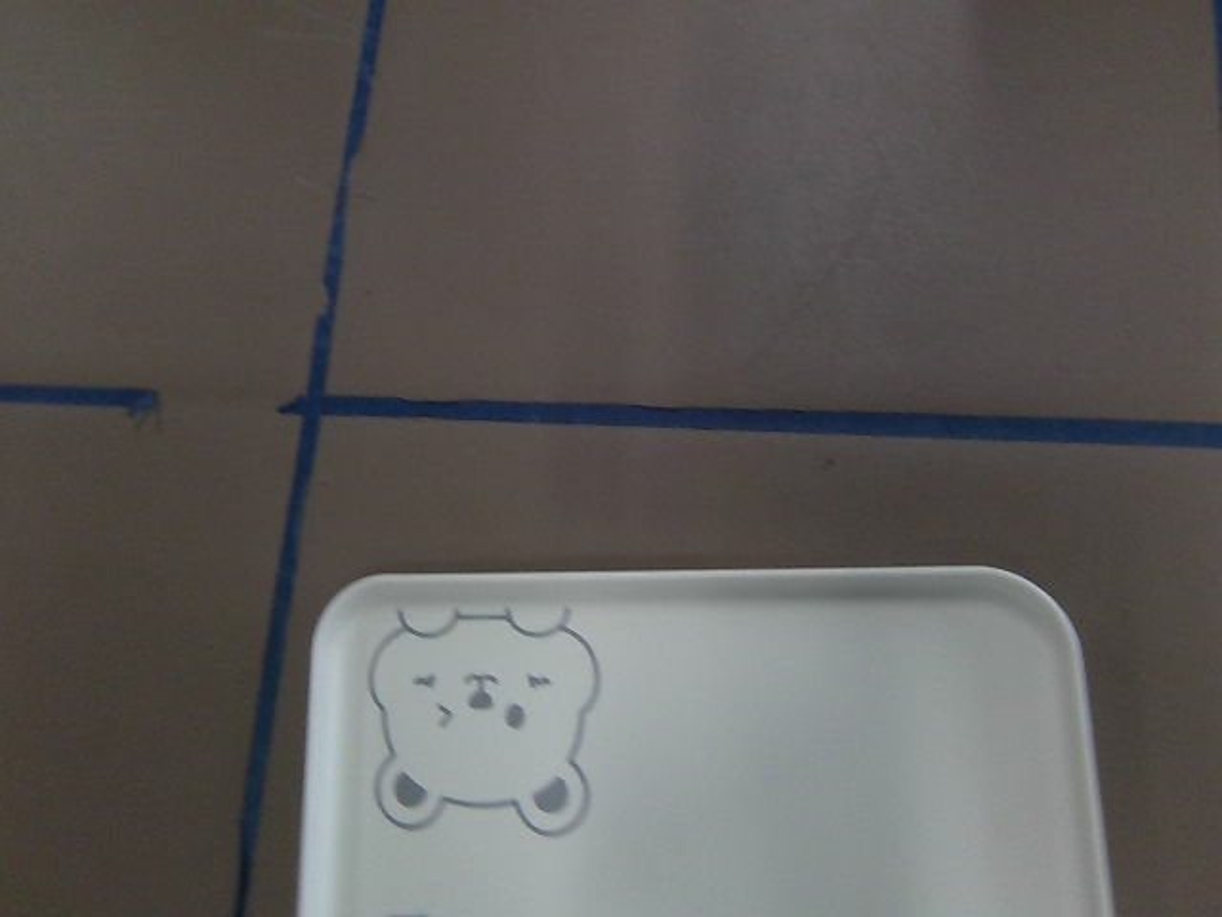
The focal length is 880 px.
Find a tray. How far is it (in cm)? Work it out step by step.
Position in the image: (722, 744)
Edges: (308, 742), (1091, 742)
Span in the image = 1091 - 308 = 783 px
True span ≈ 29.9 cm
Depth = focal length · true span / span in the image = 880 · 29.9 / 783 = 33.6 cm
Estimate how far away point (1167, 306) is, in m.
0.34
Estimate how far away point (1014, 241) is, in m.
0.37
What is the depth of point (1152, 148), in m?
0.36
